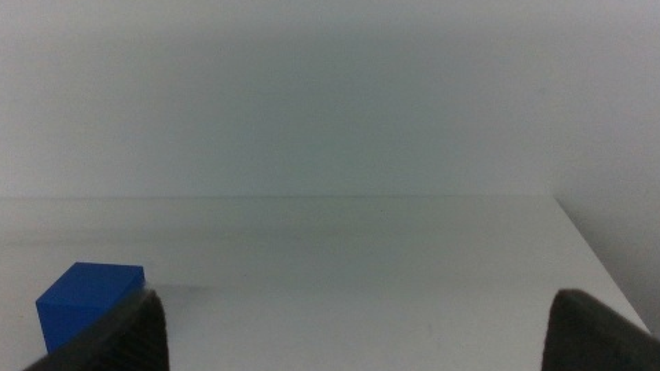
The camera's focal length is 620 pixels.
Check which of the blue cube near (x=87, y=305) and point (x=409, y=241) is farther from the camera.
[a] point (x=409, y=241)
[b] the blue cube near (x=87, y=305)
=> [a]
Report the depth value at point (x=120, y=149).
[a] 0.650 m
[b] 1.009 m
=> [a]
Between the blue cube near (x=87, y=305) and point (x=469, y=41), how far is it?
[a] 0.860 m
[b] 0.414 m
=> [b]
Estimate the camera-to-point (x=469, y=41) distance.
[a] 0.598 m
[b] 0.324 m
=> [a]
